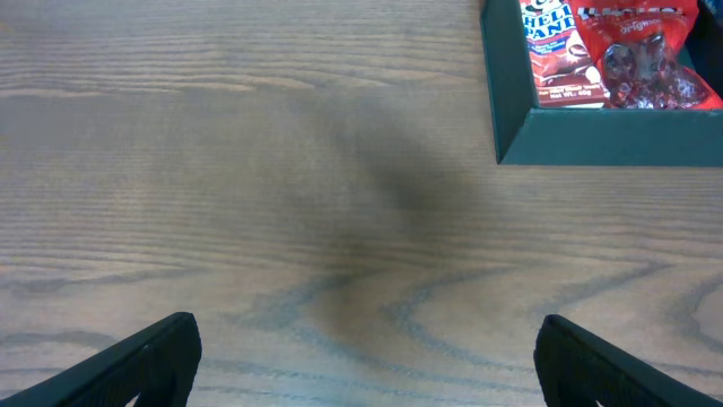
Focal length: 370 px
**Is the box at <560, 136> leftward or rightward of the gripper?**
right

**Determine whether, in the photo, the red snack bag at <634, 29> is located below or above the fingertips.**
above

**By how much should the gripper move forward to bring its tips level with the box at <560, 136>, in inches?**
~7.8 inches

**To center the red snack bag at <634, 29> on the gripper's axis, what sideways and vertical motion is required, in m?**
right 0.234 metres and up 0.069 metres

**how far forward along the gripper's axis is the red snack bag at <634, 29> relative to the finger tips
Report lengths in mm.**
~279 millimetres

